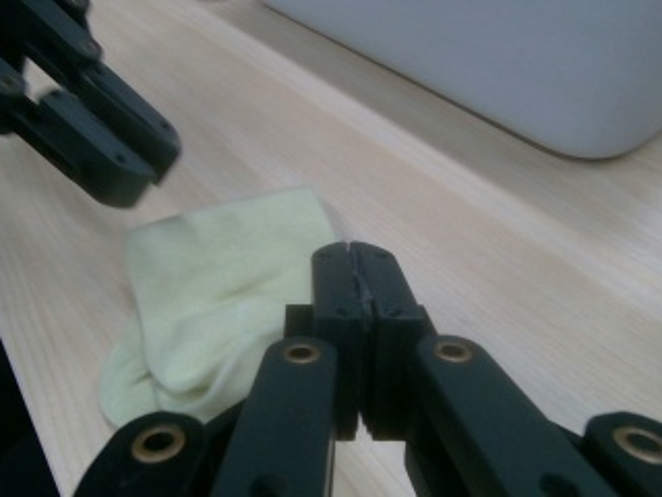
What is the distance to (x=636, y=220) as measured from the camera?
18.9cm

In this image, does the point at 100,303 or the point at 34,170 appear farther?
the point at 34,170

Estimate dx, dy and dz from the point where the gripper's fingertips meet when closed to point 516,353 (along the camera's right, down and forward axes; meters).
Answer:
(0.062, 0.030, 0.048)

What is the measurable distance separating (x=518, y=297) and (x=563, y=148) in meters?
0.076

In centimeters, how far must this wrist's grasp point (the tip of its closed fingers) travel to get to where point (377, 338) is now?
4.0

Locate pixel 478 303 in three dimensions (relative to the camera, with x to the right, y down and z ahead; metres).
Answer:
(0.056, 0.021, 0.173)

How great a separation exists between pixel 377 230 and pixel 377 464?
9.5 cm

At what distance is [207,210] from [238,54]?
5.83 inches

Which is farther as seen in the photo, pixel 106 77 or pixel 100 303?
pixel 100 303

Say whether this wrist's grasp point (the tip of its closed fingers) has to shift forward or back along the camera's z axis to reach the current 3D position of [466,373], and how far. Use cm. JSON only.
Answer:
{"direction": "back", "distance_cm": 5.0}

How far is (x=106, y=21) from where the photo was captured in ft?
1.137

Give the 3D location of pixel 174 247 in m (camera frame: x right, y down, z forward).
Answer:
(-0.067, 0.000, 0.188)

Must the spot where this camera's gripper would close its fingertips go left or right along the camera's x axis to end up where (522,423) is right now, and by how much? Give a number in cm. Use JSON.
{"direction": "right", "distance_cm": 2.0}

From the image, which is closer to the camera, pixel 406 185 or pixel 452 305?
pixel 452 305

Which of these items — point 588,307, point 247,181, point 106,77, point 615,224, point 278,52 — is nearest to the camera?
point 106,77

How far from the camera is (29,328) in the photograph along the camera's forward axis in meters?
0.183

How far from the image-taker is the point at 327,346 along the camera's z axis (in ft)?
0.226

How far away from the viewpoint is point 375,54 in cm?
26.3

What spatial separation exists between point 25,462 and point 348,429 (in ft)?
0.819

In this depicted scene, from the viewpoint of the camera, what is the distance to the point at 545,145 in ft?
0.690

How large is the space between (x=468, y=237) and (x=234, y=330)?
103 mm

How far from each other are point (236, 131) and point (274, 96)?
35mm

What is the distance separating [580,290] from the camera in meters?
0.172

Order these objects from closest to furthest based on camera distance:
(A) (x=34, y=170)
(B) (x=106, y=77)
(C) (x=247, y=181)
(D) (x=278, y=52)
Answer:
(B) (x=106, y=77) < (C) (x=247, y=181) < (A) (x=34, y=170) < (D) (x=278, y=52)

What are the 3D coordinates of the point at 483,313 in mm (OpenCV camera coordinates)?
(56, 24, 170)

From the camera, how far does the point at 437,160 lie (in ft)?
0.721

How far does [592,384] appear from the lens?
15.2 centimetres
